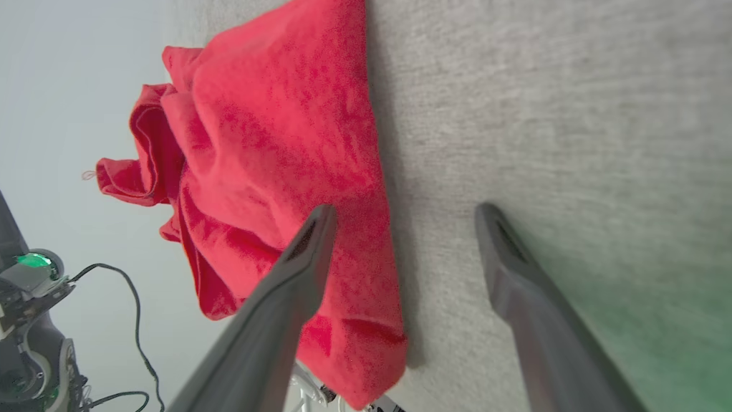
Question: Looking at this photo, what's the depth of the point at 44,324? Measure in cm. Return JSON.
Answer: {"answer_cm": 26.7}

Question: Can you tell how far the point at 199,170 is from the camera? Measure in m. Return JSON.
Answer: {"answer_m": 0.188}

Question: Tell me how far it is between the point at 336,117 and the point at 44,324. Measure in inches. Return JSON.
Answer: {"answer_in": 11.6}

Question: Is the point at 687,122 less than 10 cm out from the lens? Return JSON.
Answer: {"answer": true}

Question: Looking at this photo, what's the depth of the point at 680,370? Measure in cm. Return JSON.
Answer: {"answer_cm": 6.3}

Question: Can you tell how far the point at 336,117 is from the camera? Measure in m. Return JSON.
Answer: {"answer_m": 0.115}

